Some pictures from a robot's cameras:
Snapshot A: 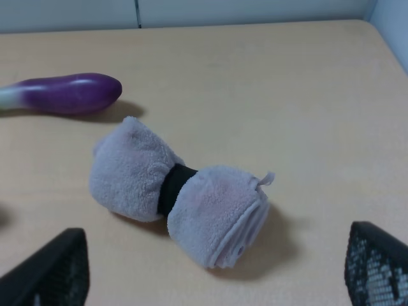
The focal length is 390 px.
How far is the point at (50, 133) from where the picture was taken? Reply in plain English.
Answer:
The point at (50, 133) has a depth from the camera of 0.517 meters.
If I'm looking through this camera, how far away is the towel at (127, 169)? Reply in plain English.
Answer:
Seen from the camera, the towel at (127, 169) lies at a depth of 0.369 meters.
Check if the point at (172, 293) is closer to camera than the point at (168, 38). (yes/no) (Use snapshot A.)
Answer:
Yes.
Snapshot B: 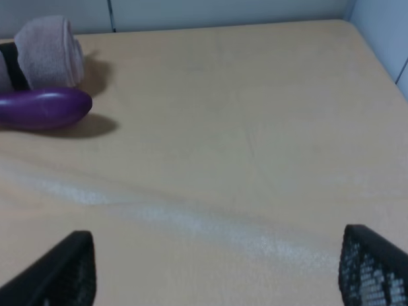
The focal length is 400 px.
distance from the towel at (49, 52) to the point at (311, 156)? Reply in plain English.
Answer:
As the crow flies, the towel at (49, 52) to the point at (311, 156) is 0.354 meters.
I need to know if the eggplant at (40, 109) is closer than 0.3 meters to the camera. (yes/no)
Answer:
No.
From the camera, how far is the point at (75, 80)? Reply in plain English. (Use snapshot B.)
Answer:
The point at (75, 80) lies at roughly 0.547 meters from the camera.
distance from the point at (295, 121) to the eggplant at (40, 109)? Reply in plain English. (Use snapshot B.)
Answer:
The estimated distance from the eggplant at (40, 109) to the point at (295, 121) is 0.321 meters.
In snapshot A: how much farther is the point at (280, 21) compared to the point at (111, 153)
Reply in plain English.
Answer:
The point at (280, 21) is farther from the camera than the point at (111, 153) by 0.336 meters.
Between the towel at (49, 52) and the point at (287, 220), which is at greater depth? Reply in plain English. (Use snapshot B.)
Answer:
Between the point at (287, 220) and the towel at (49, 52), the one that lies farther from the camera is the towel at (49, 52).
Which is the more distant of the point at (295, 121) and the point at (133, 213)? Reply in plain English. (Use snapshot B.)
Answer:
Of the two, the point at (295, 121) and the point at (133, 213), the farther is the point at (295, 121).
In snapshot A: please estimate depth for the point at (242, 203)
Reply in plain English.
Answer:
The estimated depth of the point at (242, 203) from the camera is 0.336 meters.
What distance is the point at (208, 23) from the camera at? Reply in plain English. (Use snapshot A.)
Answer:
Relative to the camera, the point at (208, 23) sits at a depth of 0.708 meters.
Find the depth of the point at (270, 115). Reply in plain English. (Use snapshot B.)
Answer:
Looking through the camera, the point at (270, 115) is about 0.545 meters away.
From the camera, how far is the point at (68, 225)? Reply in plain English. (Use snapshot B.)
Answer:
The point at (68, 225) lies at roughly 0.430 meters from the camera.
